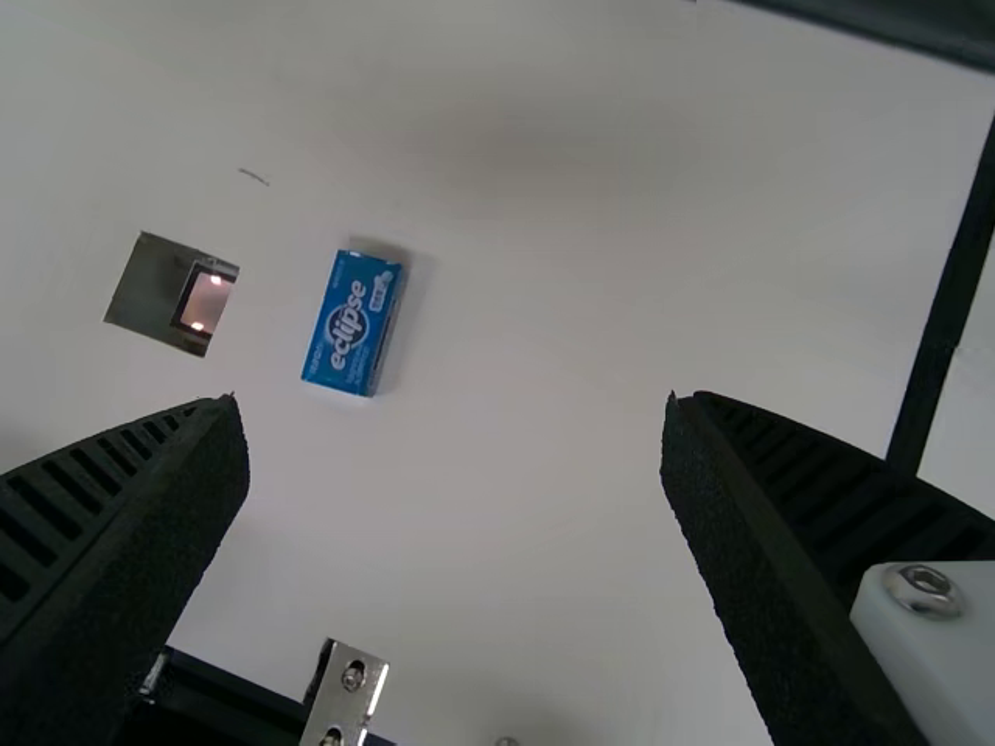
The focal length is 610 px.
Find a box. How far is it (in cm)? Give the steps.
Pixel: (353, 322)
Endpoints: (336, 388), (372, 255)
Span in the image = √((372 − 336)² + (388 − 255)²) = 138 px
True span ≈ 7.6 cm
Depth = focal length × true span ÷ span in the image = 610 × 7.6 ÷ 138 = 33.6 cm
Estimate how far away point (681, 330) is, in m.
0.343
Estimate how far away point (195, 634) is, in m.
0.344
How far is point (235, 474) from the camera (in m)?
0.110
